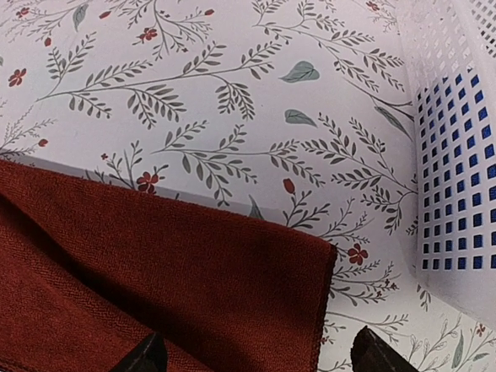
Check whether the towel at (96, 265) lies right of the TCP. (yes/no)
no
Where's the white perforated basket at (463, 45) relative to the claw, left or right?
Should be right.
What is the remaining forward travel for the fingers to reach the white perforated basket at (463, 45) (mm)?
Close to 83mm.
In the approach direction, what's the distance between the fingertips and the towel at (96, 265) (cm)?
4.7cm more.
